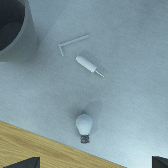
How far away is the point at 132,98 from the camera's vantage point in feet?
0.855

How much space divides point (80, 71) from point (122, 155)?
0.478ft

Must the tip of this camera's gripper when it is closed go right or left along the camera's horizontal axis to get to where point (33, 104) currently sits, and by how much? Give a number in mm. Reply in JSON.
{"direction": "left", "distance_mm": 88}

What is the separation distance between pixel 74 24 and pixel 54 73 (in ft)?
0.269

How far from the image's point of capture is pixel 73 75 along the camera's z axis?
252 mm

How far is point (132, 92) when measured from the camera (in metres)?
0.260

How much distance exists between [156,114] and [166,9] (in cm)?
16.6

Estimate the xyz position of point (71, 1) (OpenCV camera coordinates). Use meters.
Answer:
(-0.020, -0.128, 0.253)

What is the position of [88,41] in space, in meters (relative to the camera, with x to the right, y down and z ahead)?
(0.007, -0.067, 0.255)

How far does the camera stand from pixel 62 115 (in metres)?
0.250

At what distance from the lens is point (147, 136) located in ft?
0.860

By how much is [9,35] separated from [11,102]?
10.1 cm

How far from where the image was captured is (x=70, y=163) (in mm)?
996

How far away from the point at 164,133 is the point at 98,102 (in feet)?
0.378

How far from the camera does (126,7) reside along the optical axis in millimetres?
261

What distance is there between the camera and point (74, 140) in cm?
25.2

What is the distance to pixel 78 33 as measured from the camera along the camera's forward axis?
0.833 feet

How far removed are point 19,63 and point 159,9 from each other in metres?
0.236

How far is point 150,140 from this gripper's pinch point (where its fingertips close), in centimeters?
16.0

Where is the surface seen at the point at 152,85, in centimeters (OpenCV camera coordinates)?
(10.7, 0.2, 26.3)
